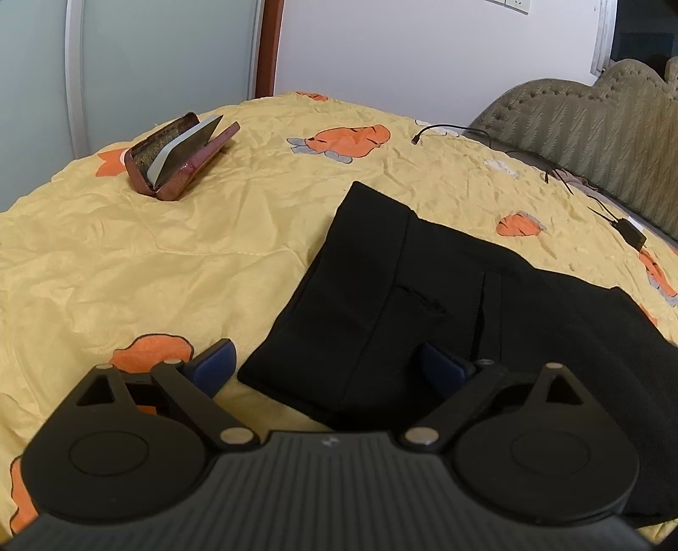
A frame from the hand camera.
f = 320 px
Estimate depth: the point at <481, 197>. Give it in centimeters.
35.6 cm
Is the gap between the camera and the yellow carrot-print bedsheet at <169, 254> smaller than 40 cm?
yes
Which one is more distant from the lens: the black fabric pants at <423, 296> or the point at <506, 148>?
the point at <506, 148>
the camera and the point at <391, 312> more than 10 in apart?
no
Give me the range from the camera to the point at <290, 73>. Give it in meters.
0.986 m
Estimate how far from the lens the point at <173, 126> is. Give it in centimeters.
29.7 cm
